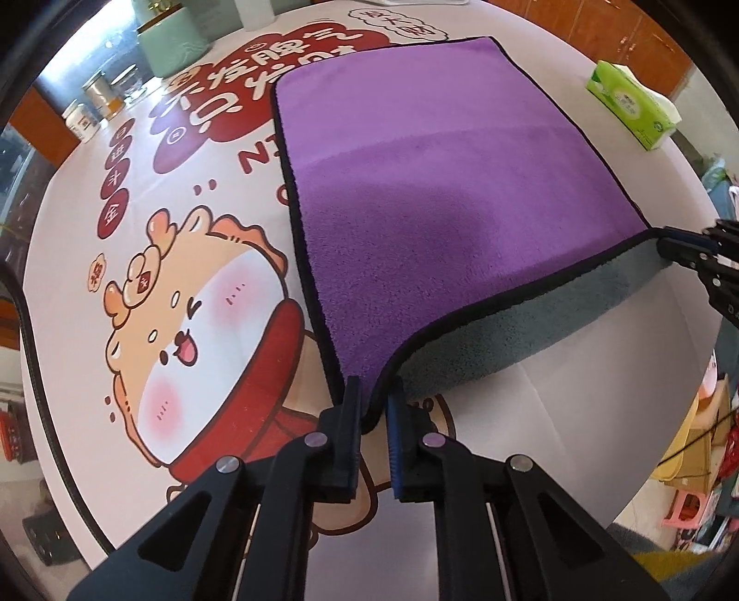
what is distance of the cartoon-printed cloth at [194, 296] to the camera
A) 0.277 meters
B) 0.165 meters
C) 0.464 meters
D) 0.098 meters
B

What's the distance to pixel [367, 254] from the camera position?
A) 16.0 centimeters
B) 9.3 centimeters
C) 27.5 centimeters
A

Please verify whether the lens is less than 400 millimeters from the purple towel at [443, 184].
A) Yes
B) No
A

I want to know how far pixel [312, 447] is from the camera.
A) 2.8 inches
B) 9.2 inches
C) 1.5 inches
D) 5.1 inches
A

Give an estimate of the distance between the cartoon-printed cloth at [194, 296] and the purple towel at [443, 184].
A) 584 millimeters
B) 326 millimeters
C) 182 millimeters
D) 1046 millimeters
C

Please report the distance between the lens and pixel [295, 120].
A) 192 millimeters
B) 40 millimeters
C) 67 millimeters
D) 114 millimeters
A

